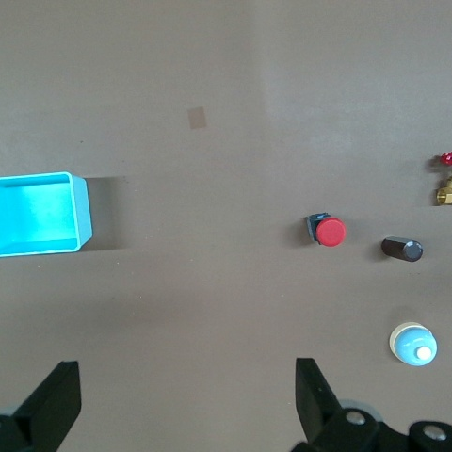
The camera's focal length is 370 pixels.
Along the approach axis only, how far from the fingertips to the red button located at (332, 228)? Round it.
About 32 cm
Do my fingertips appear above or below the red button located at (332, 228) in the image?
Below
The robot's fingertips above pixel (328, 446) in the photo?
Yes
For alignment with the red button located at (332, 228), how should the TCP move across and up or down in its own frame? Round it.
Right by 17 cm, up by 4 cm
